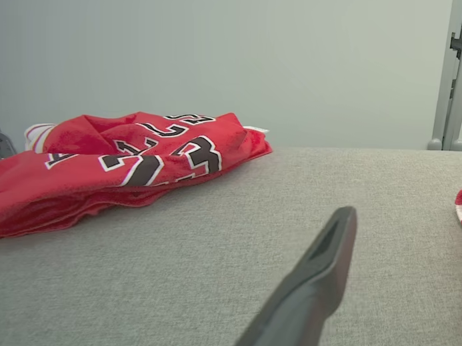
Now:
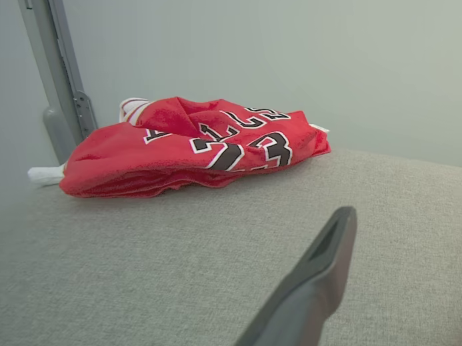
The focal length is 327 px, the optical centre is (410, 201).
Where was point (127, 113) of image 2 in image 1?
[31, 140]
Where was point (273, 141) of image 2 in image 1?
[196, 146]
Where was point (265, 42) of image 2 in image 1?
[192, 50]
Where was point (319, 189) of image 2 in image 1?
[258, 191]
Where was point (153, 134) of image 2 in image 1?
[57, 157]
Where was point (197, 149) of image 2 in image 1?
[108, 166]
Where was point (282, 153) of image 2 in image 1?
[209, 158]
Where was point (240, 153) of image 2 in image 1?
[158, 163]
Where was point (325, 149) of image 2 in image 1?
[265, 149]
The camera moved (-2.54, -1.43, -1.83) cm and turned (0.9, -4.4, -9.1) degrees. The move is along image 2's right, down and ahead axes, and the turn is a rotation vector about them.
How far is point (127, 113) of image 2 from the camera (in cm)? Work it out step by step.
In image 1: (31, 140)
Lens distortion: too large to triangulate
Estimated depth ≈ 35.2 cm
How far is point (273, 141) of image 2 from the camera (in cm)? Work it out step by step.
In image 1: (196, 146)
Lens distortion: too large to triangulate
Estimated depth ≈ 33.5 cm
